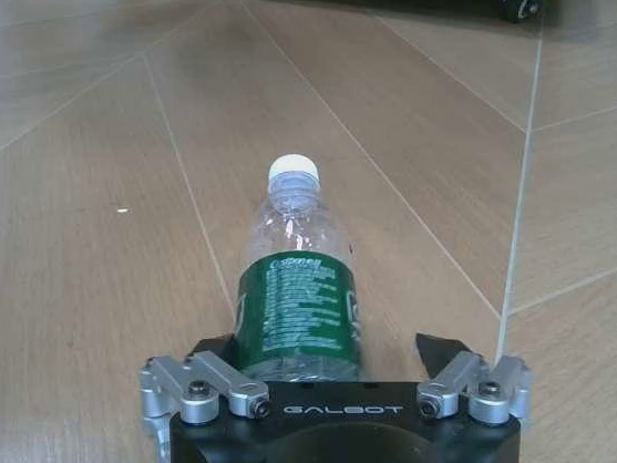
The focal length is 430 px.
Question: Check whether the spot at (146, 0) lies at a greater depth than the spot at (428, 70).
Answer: yes

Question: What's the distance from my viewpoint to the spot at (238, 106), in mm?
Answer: 398 mm

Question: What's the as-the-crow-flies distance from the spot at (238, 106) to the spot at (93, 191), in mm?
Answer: 149 mm

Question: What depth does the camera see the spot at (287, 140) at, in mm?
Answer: 362 mm

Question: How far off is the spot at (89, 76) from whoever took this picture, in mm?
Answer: 440 mm

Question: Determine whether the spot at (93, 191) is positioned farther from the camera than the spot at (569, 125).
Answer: no

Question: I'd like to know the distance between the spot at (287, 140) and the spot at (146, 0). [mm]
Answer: 374 mm

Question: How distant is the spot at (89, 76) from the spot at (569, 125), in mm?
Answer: 457 mm

